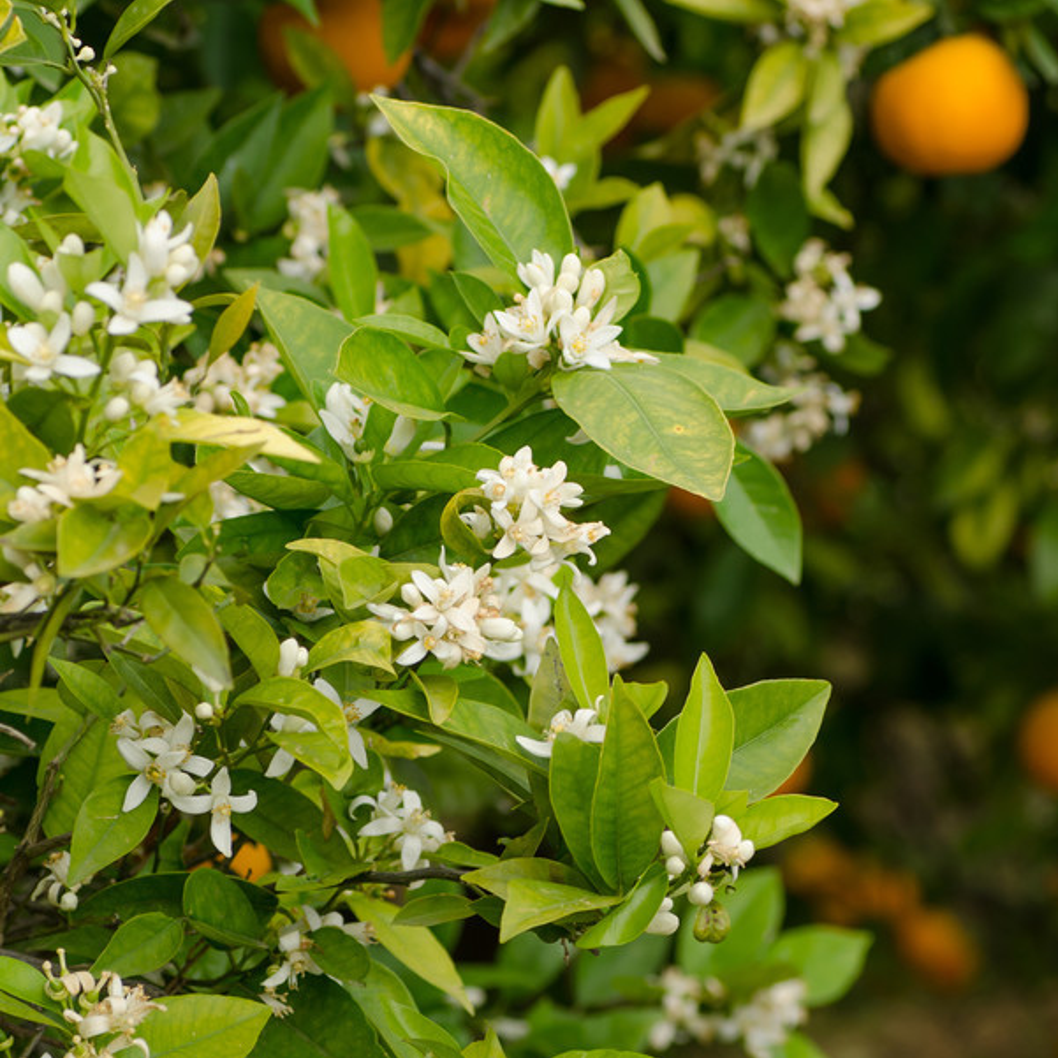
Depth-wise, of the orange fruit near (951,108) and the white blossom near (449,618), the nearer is the white blossom.
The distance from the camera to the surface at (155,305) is 0.719 m.
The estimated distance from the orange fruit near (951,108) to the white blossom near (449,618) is 0.618 m.
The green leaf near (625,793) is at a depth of 0.767 m.
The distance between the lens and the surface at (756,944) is 1.215 m.
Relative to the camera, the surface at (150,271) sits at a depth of 0.727 m.
